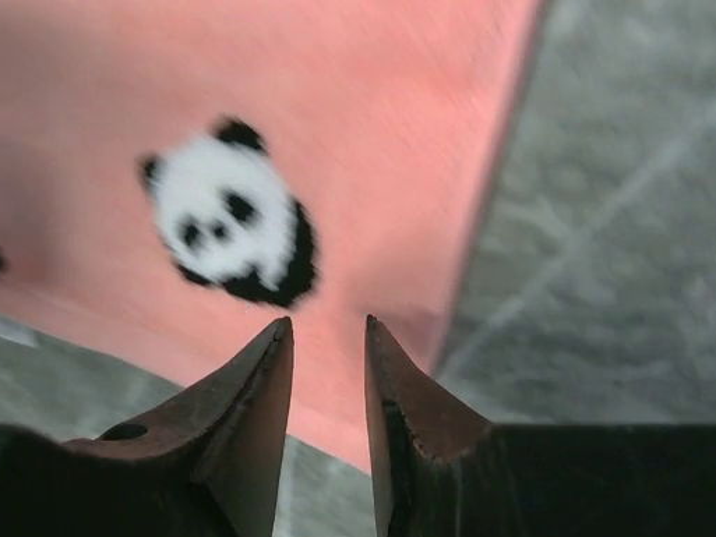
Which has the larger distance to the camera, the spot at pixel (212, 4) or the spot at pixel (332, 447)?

spot at pixel (332, 447)

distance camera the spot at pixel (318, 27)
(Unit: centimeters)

14.6

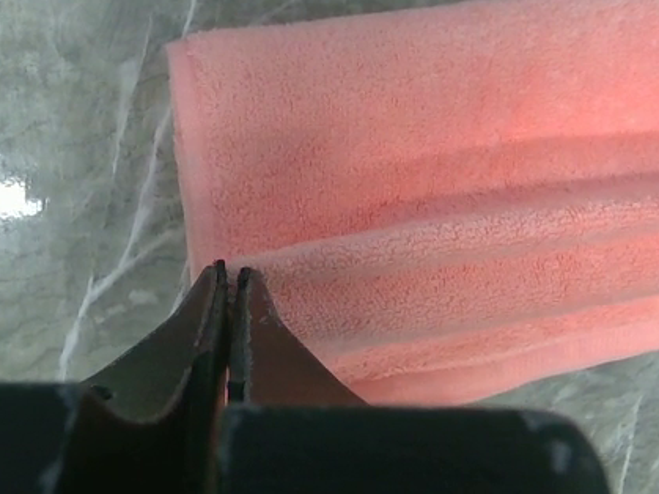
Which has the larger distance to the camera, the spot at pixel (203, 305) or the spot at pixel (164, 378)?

spot at pixel (203, 305)

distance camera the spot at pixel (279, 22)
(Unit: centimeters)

18.3

